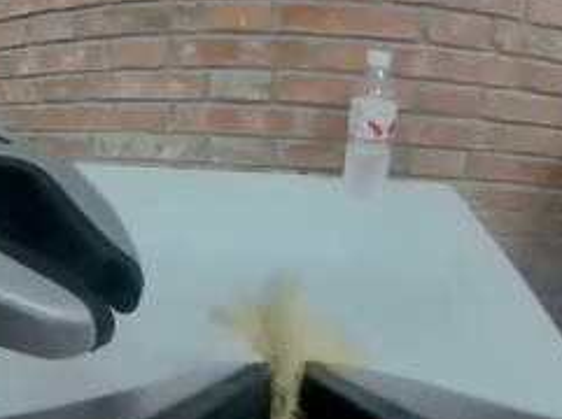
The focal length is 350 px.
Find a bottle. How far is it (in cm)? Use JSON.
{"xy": [371, 112], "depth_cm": 49.4}
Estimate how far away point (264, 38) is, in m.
0.56
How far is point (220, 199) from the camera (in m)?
0.57
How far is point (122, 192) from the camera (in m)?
0.58
